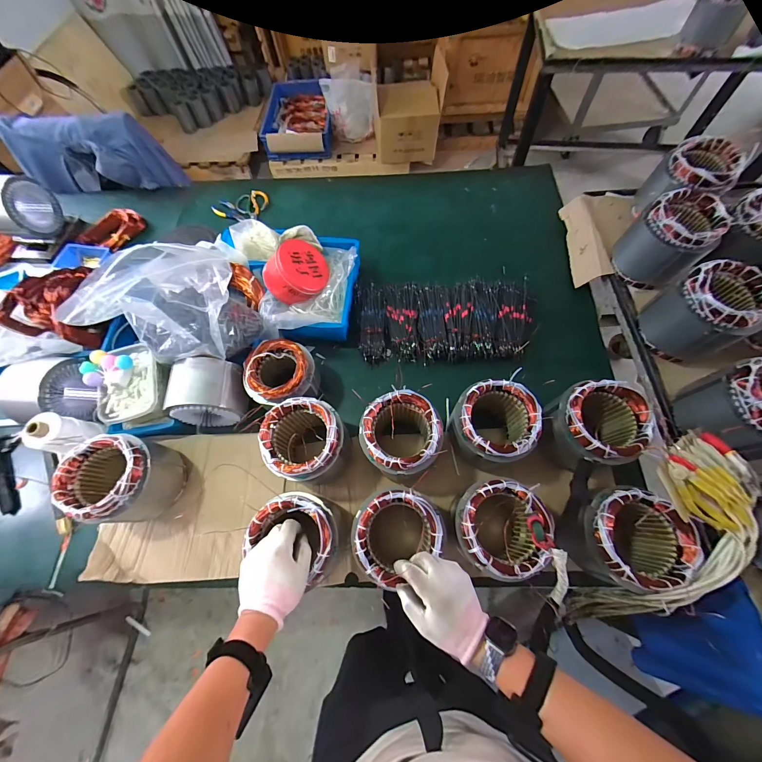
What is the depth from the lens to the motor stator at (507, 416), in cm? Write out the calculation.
Edges: (450, 422), (543, 422)
True size across the view ~ 18.2 cm
Size in the image = 543 - 450 = 93 px
Focal length ~ 320 px
Distance from the camera = focal length * true size / size in the image = 320 * 18.2 / 93 = 62.6 cm
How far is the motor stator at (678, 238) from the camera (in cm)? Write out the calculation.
Edges: (618, 276), (720, 198)
True size across the view ~ 28.7 cm
Size in the image = sqrt((720 - 618)**2 + (276 - 198)**2) = 128 px
Distance from the camera = focal length * true size / size in the image = 320 * 28.7 / 128 = 71.8 cm
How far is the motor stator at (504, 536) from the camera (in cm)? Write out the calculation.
Edges: (504, 479), (504, 581)
True size across the view ~ 17.6 cm
Size in the image = 581 - 479 = 102 px
Distance from the camera = focal length * true size / size in the image = 320 * 17.6 / 102 = 55.2 cm
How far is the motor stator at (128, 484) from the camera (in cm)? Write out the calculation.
Edges: (51, 481), (188, 475)
True size across the view ~ 27.0 cm
Size in the image = sqrt((188 - 51)**2 + (481 - 475)**2) = 137 px
Distance from the camera = focal length * true size / size in the image = 320 * 27.0 / 137 = 63.1 cm
